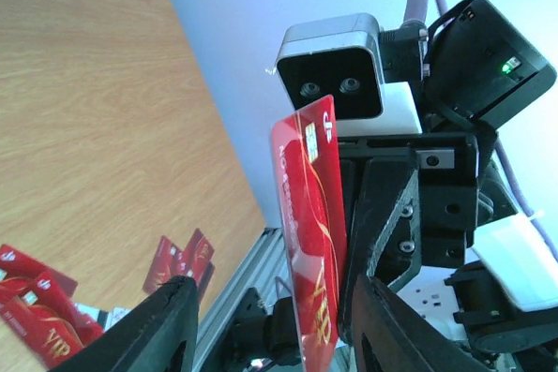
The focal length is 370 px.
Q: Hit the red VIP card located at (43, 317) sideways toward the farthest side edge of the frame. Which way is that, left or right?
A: Right.
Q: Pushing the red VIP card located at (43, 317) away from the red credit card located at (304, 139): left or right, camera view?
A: Left.
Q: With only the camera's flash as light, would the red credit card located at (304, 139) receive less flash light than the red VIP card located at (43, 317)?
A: No.
